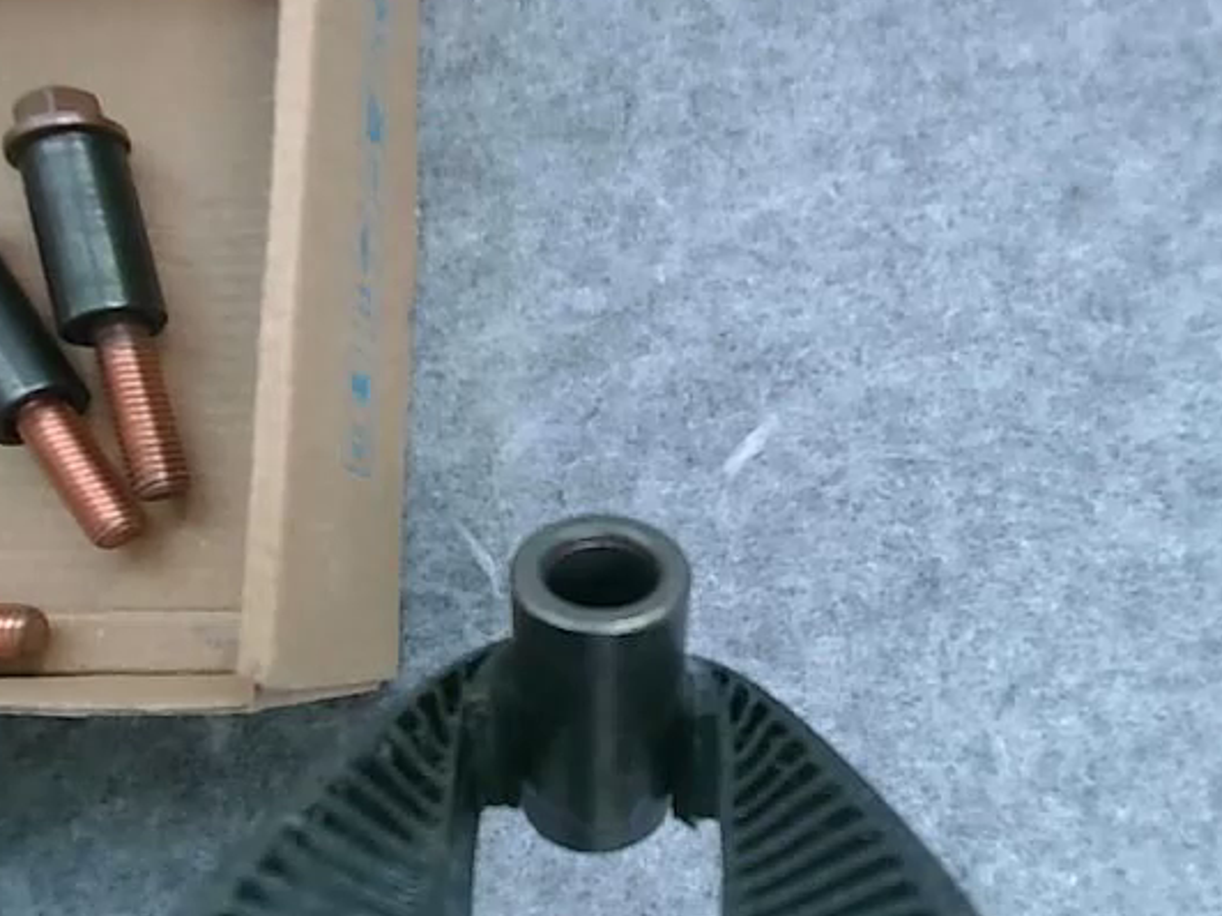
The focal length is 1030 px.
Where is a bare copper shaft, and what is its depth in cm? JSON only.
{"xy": [58, 436], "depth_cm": 18.1}
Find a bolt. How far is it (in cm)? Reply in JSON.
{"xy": [67, 148], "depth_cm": 18.2}
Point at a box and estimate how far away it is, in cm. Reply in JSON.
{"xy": [251, 54], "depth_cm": 20.3}
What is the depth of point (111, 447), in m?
0.19
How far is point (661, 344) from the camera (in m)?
0.19
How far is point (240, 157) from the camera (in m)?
0.20
